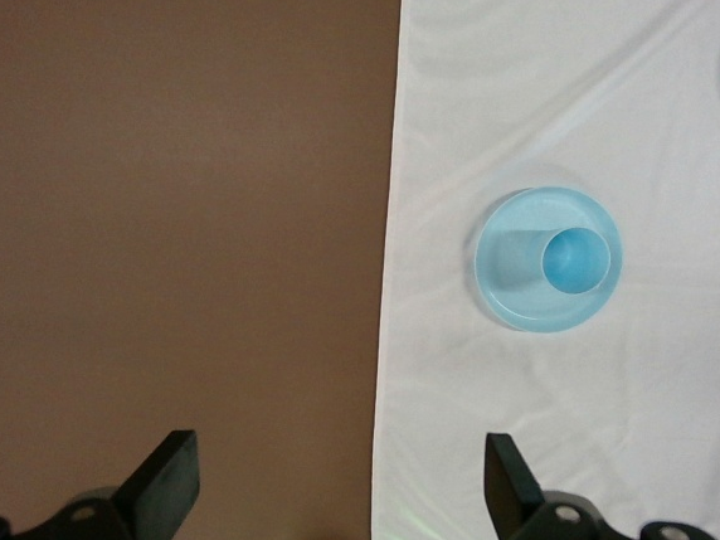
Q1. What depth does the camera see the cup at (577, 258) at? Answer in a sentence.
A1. From the viewpoint of this photo, the cup at (577, 258) is 56.8 centimetres away.

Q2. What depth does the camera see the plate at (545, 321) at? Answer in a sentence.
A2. From the viewpoint of this photo, the plate at (545, 321) is 62.3 centimetres away.

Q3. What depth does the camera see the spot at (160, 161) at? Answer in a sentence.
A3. From the viewpoint of this photo, the spot at (160, 161) is 61.9 centimetres away.

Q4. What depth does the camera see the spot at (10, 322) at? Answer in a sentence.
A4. From the viewpoint of this photo, the spot at (10, 322) is 65.7 centimetres away.

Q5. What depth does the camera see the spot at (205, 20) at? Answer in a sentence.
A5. From the viewpoint of this photo, the spot at (205, 20) is 59.2 centimetres away.

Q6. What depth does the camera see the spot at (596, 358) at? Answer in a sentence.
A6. From the viewpoint of this photo, the spot at (596, 358) is 63.4 centimetres away.

